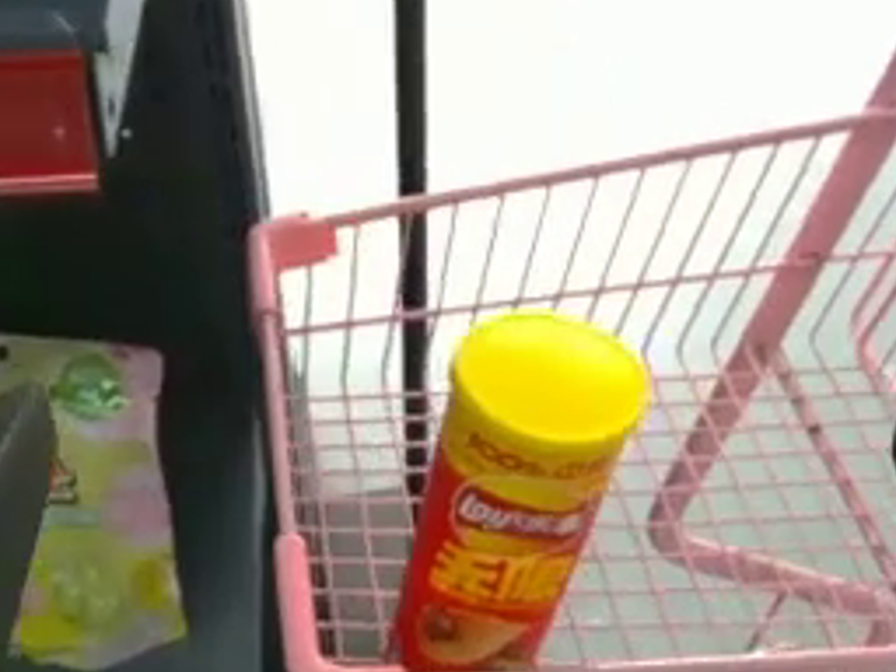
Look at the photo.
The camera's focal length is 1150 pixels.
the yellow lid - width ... 6.5 cm
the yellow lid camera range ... 39.8 cm
